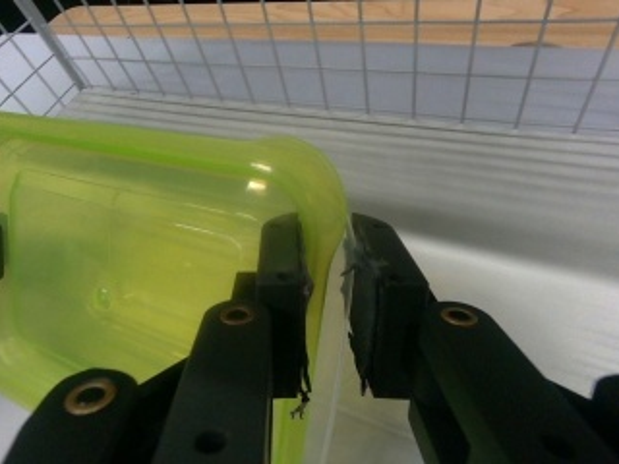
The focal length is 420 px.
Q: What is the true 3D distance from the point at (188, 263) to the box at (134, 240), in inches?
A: My estimate is 1.0 in.
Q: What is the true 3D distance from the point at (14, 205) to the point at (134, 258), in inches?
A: My estimate is 2.1 in.
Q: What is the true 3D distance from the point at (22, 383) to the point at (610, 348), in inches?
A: My estimate is 8.8 in.
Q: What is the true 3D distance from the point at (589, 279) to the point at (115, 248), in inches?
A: My estimate is 7.2 in.
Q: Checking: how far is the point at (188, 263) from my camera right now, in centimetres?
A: 15.8 cm from the camera.
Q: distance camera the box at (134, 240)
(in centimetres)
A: That's 16.1 cm.
